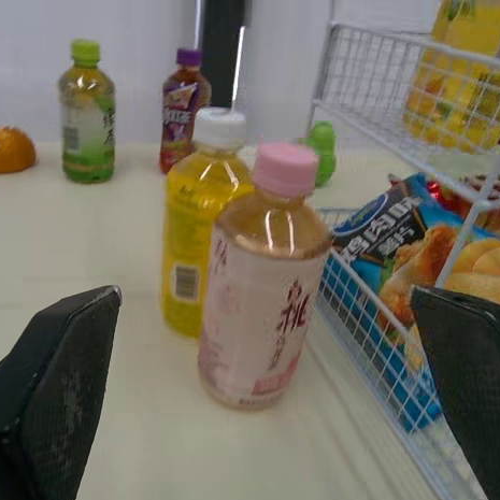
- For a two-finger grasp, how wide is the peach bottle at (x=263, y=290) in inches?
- Around 2.3 in, I'd say.
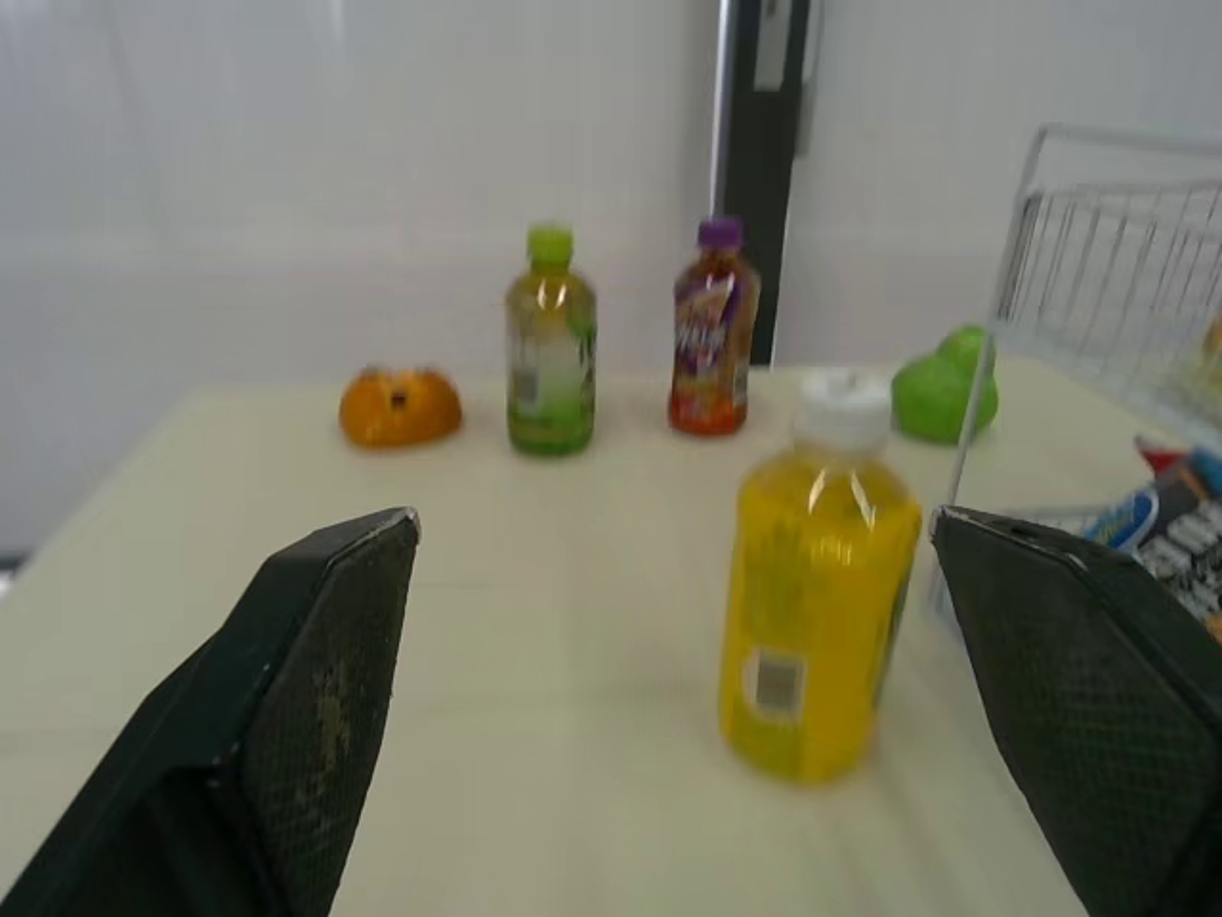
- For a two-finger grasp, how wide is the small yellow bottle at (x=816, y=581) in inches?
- Around 2.3 in, I'd say.
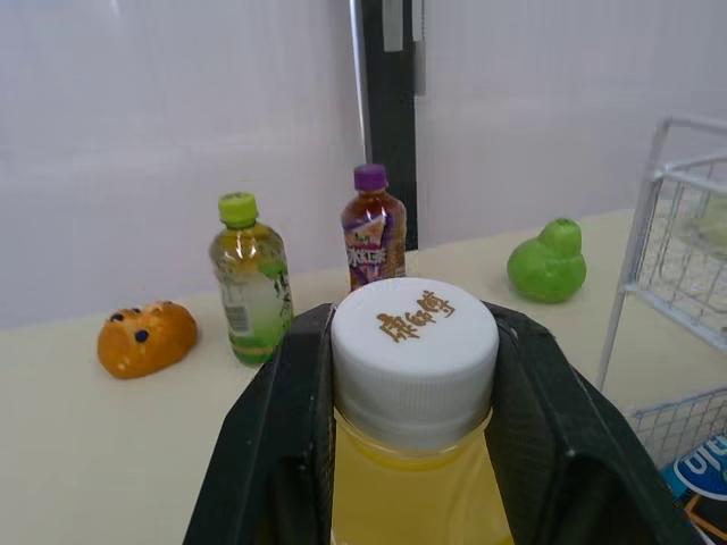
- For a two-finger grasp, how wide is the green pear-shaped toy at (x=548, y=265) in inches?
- Around 3.1 in, I'd say.
